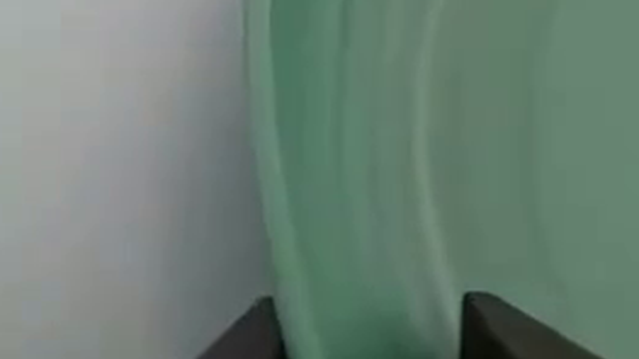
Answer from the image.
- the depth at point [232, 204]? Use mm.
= 117
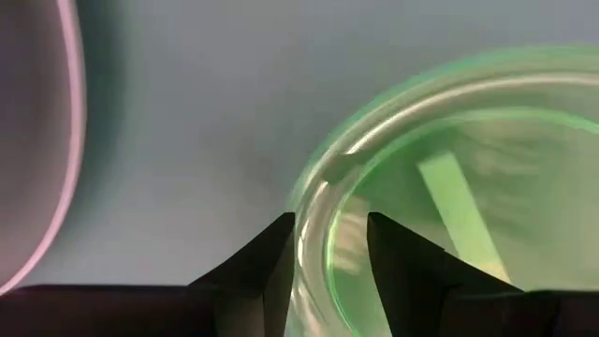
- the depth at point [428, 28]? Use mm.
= 101
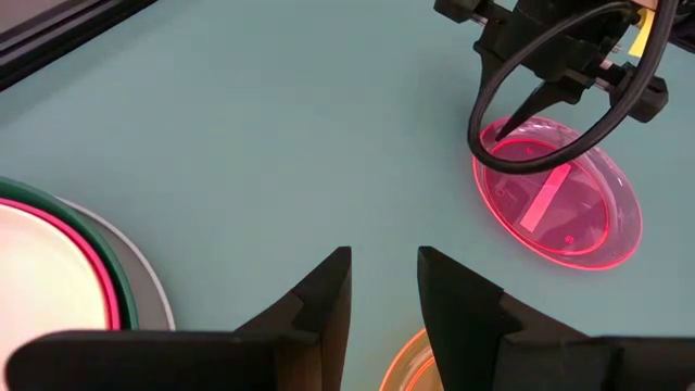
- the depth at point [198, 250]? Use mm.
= 236
